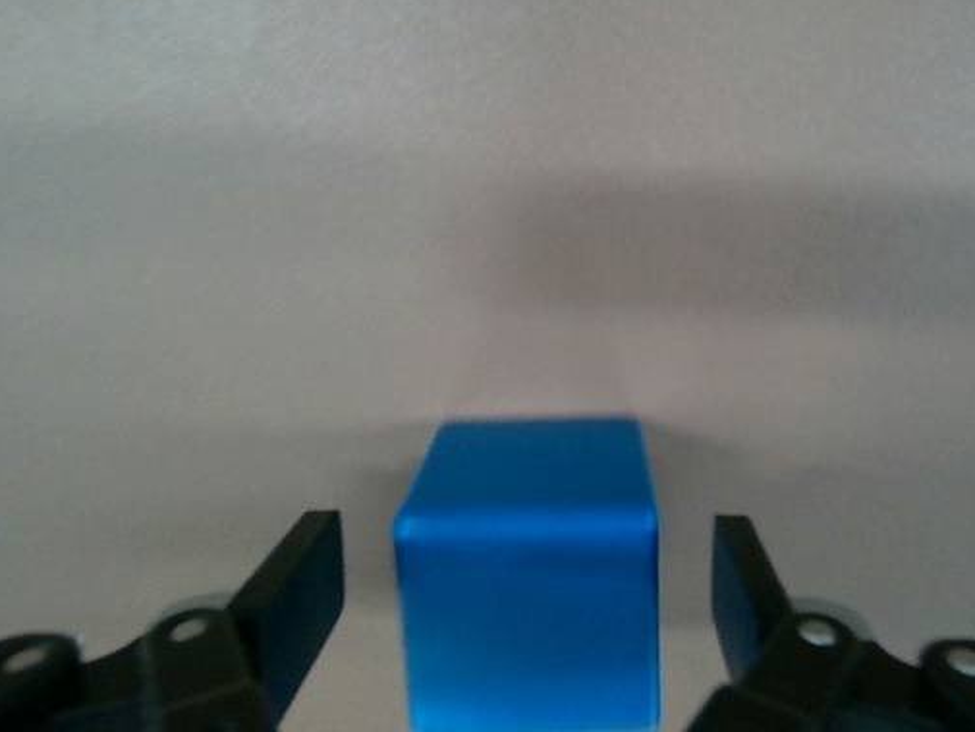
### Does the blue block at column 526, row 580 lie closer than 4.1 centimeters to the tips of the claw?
yes

